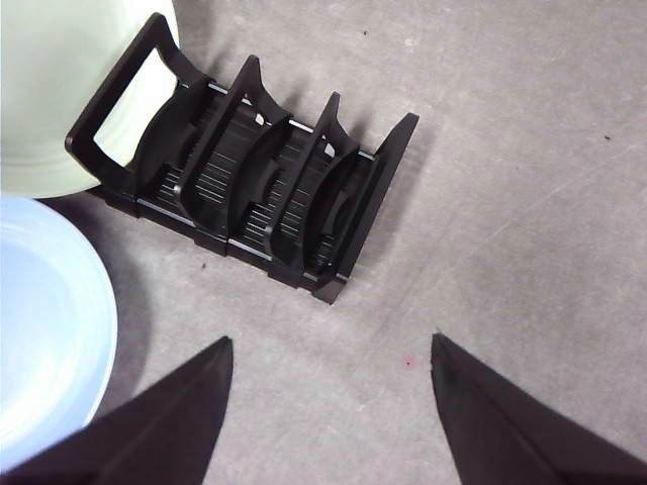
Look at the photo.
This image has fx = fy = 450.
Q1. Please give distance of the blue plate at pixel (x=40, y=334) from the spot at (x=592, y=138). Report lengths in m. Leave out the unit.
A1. 0.447

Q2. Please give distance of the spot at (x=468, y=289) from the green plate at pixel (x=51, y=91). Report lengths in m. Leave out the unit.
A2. 0.320

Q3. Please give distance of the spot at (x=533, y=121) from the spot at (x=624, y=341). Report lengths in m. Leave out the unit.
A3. 0.189

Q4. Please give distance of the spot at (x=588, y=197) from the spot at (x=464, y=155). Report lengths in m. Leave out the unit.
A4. 0.107

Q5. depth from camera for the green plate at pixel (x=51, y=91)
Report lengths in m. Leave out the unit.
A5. 0.302

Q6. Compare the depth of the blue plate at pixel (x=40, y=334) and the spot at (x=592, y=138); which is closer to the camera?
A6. blue plate at pixel (x=40, y=334)

